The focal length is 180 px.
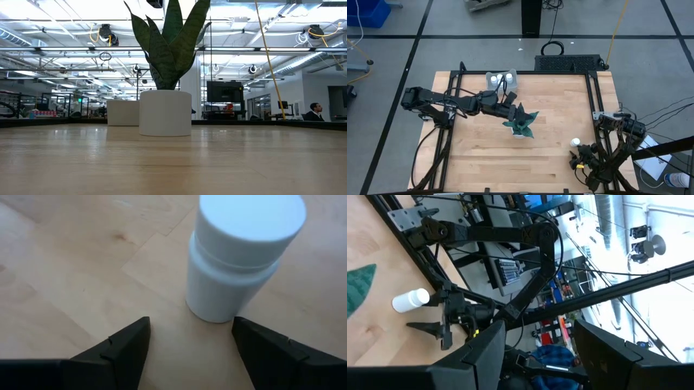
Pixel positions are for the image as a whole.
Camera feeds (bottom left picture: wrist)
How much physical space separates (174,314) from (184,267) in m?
0.035

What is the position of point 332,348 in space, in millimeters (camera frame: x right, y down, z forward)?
(92, 32, 100)

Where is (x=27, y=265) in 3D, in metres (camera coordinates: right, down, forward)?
(-0.104, -0.020, 0.123)

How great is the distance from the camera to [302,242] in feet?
0.437

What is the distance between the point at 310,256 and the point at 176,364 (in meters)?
0.124

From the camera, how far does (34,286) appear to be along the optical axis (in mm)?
116

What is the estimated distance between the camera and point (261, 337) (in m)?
0.076

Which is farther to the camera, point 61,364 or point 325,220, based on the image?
point 325,220

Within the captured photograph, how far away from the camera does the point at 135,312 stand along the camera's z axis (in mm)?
110

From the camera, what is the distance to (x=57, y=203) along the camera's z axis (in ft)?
0.492

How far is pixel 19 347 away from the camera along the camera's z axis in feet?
0.319

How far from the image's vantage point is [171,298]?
114mm

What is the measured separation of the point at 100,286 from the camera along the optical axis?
0.383 feet

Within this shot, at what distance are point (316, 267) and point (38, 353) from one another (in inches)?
7.41

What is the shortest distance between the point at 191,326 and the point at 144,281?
4.4 centimetres

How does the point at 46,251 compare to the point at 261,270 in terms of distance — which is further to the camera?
the point at 46,251

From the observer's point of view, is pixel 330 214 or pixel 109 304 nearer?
pixel 109 304

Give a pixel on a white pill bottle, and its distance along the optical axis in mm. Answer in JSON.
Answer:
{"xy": [238, 260], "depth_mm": 55}
